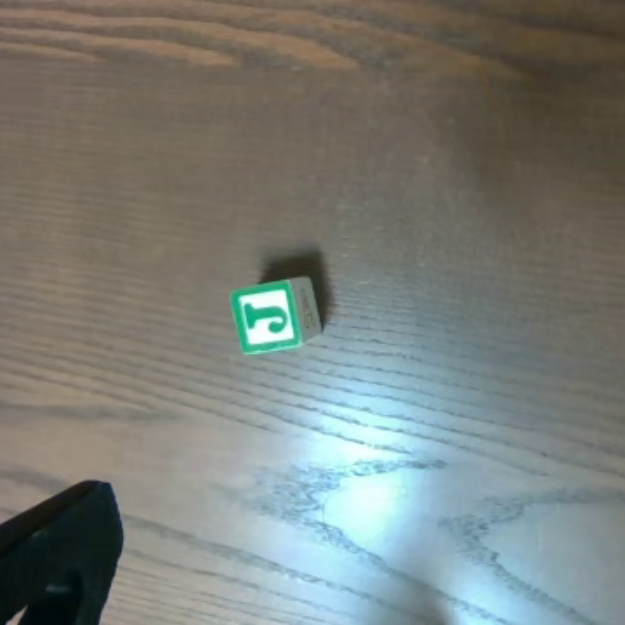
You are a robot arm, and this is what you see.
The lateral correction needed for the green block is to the left.
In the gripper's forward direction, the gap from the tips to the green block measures 0.151 meters.
